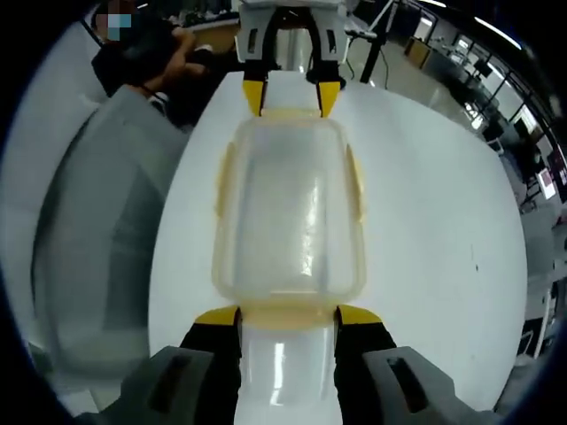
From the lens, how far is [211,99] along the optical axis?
33.3cm

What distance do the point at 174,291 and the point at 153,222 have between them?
13.1 centimetres

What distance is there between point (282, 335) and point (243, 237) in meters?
0.129

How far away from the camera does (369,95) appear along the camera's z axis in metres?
0.371

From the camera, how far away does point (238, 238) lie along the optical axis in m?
0.223

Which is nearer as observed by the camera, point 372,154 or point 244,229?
point 244,229

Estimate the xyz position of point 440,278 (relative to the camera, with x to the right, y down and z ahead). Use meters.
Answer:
(0.256, 0.101, 0.220)

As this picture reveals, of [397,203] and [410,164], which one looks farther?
[410,164]

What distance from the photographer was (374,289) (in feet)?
0.706

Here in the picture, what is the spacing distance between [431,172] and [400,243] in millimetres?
192

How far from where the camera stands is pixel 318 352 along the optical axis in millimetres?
185

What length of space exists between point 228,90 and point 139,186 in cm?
28.5

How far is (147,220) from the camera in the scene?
251mm

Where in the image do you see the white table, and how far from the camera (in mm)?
[434,221], 255 mm

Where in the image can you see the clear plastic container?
(291, 212)

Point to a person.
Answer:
(151, 53)

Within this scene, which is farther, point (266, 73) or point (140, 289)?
point (140, 289)

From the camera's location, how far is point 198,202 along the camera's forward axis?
0.246 meters

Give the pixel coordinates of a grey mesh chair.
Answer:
(97, 230)

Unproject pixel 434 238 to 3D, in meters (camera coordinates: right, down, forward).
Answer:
(0.252, 0.036, 0.244)

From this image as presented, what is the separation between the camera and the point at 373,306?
207 millimetres
